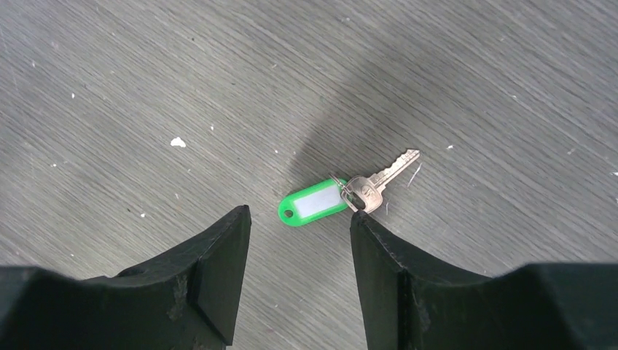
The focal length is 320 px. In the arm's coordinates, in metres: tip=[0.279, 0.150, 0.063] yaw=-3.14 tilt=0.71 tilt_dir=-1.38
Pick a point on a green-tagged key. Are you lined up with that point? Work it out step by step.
Green-tagged key: at (316, 202)
Where the gripper would land if lowered straight down: (312, 194)
Error right in the image: about 0.003 m
Error up in the image: about -0.005 m
Image right, in the arm's axes = (cos(yaw), sin(yaw)) = (cos(-3.14), sin(-3.14)) = (-1.000, -0.002)
Image up, in the arm's axes = (-sin(yaw), cos(yaw)) = (0.002, -1.000)
Move = error right * image right + error up * image up = 0.003 * (-1.000, -0.002) + (-0.005) * (0.002, -1.000) = (-0.003, 0.005) m
Target = tip + move = (0.279, 0.150) + (-0.003, 0.005) = (0.276, 0.155) m
Length of the move = sqrt((-0.003)^2 + 0.005^2) = 0.006 m
Lined up (within 0.02 m)? 0.006 < 0.02, so yes
